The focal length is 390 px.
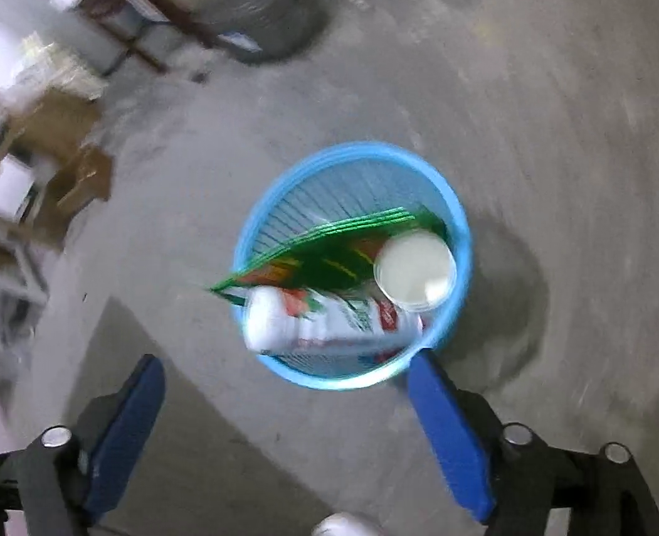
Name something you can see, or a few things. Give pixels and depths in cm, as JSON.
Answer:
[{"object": "green wrapper", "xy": [325, 254], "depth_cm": 34.9}, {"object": "basket", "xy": [461, 247], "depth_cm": 31.9}]

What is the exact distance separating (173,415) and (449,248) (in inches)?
23.83

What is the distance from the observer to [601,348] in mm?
405

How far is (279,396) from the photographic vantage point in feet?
1.932

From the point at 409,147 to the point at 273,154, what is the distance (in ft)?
0.967

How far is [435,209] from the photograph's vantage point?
1.297 ft

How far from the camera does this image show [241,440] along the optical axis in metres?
0.589

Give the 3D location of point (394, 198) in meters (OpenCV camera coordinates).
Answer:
(0.077, -0.081, 0.445)

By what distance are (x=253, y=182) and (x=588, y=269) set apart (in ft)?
2.096

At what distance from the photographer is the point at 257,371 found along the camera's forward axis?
2.043 ft

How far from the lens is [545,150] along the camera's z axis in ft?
1.720

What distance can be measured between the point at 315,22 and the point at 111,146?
86.7 centimetres

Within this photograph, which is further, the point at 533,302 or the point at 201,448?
the point at 201,448

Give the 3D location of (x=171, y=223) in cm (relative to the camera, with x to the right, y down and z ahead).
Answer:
(-37.4, -10.7, 86.2)

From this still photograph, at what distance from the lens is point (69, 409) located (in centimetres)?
83.3

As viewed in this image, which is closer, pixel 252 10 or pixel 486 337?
pixel 486 337

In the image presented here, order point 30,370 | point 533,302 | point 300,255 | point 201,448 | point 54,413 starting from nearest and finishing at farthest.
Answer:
1. point 300,255
2. point 533,302
3. point 201,448
4. point 54,413
5. point 30,370

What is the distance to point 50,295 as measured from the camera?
1081 mm
